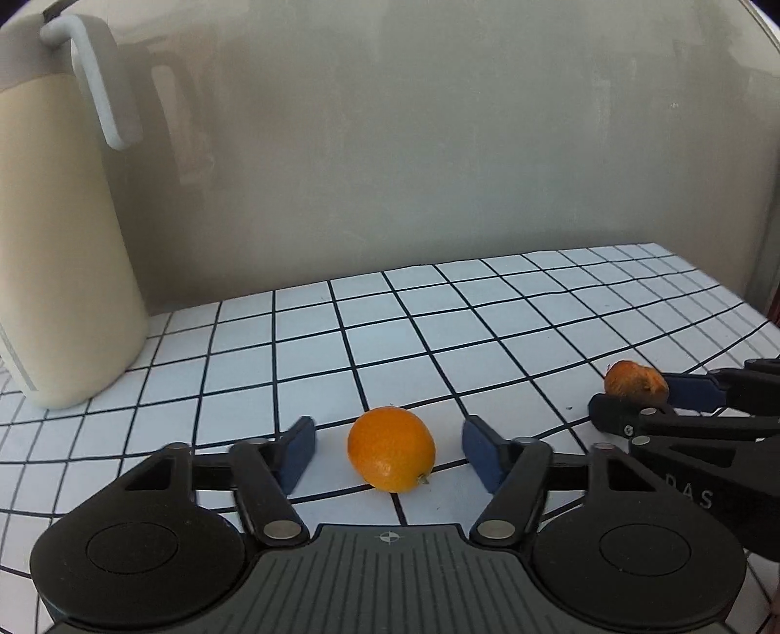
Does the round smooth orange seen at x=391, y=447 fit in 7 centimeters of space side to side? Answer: yes
